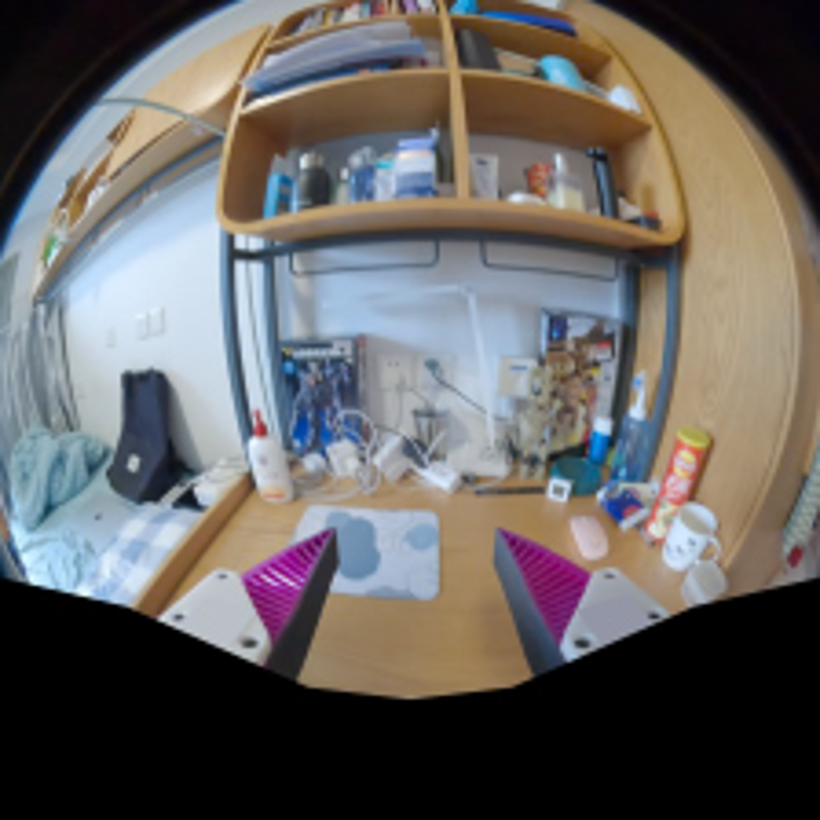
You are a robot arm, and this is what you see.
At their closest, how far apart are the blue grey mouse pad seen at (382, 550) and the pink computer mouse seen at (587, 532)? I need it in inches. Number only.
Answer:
9.5
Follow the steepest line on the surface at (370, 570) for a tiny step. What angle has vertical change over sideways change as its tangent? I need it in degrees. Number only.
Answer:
1
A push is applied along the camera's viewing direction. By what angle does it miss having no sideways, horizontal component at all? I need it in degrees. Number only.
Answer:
69
